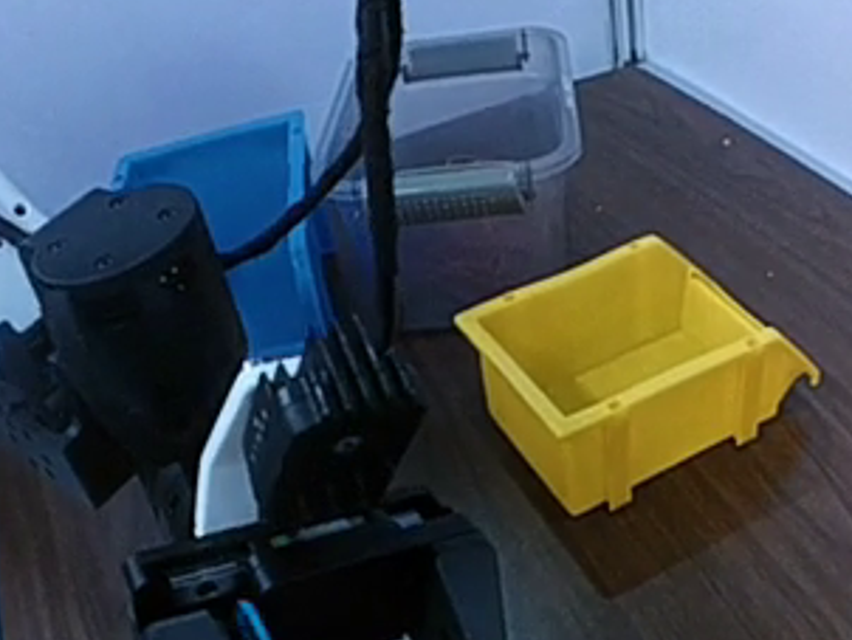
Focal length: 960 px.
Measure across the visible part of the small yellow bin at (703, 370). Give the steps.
True size ≈ 13.0 cm
Opposite edges: (587, 262), (687, 458)
Apparent size = sqrt((687 - 587)^2 + (458 - 262)^2) = 220 px
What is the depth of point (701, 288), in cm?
58.9
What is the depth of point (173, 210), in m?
0.28
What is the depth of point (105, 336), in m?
0.28
